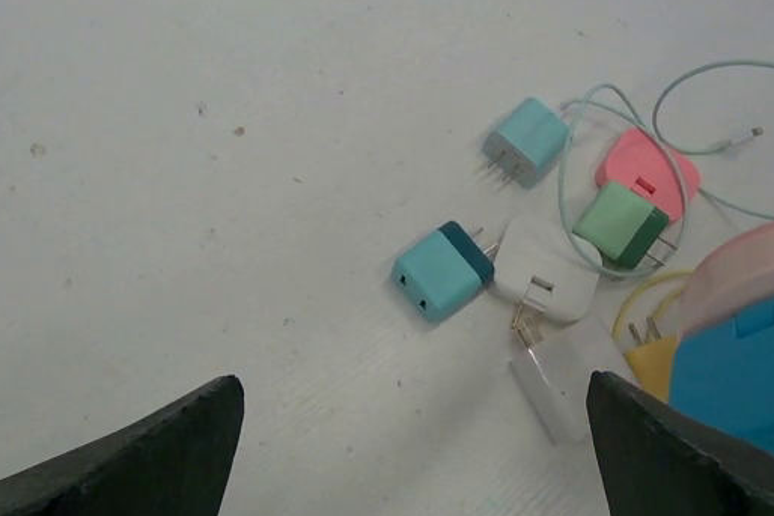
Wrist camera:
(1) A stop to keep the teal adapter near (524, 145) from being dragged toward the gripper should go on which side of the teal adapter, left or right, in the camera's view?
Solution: Left.
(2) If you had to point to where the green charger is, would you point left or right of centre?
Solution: Right.
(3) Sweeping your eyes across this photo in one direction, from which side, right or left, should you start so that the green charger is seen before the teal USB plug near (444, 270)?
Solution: Right.
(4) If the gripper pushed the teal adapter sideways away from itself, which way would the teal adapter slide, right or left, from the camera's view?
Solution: Right.
